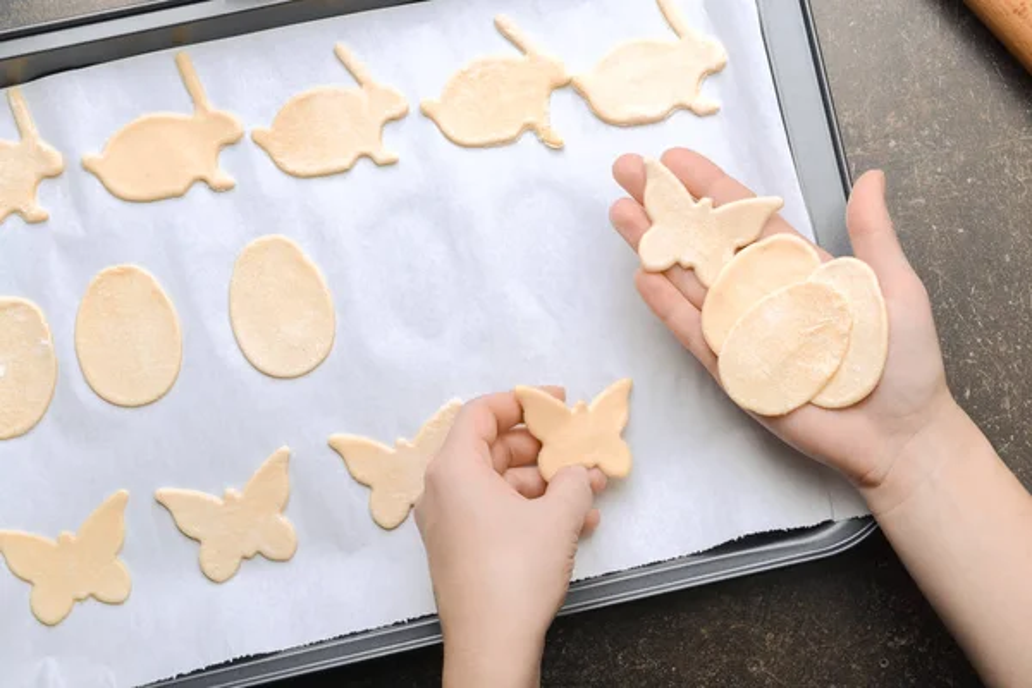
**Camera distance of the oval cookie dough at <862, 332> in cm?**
66

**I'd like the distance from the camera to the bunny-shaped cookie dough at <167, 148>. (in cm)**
71

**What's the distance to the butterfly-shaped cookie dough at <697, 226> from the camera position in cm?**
68

